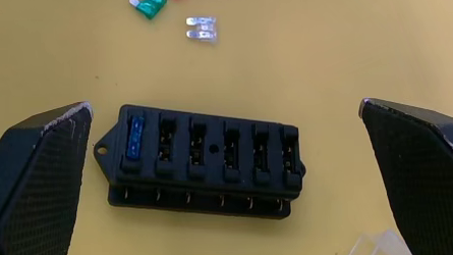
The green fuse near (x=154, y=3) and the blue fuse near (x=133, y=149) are 104 mm apart.
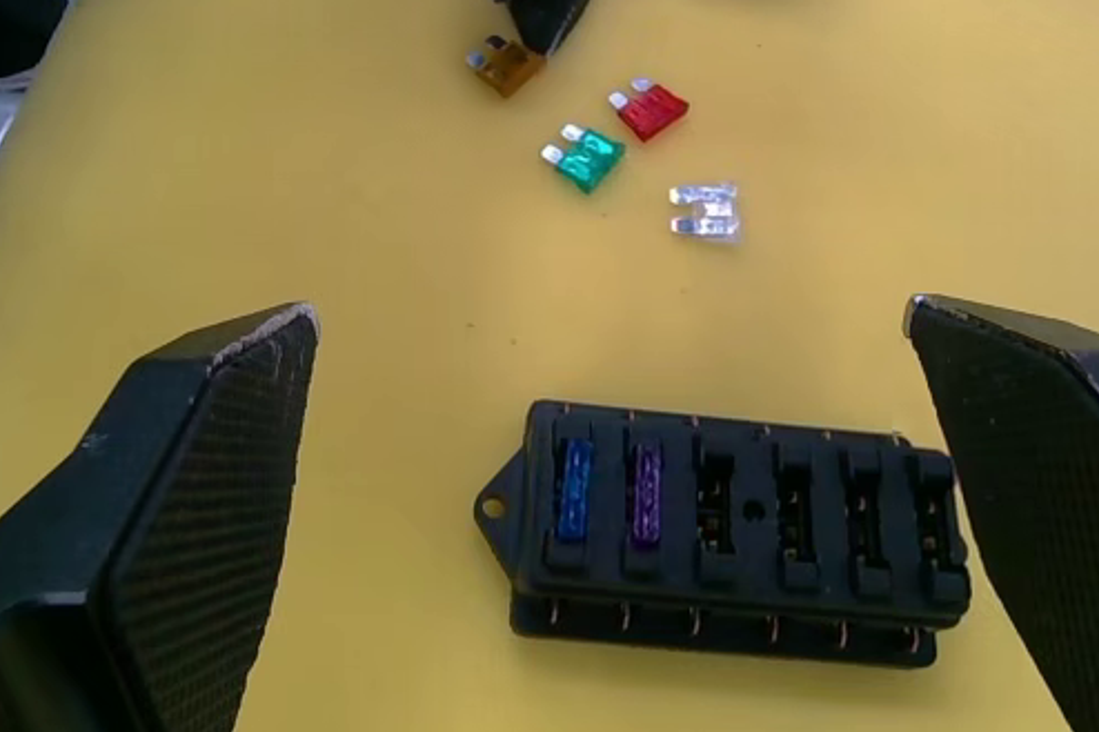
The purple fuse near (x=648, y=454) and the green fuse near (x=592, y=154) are 92 mm apart.
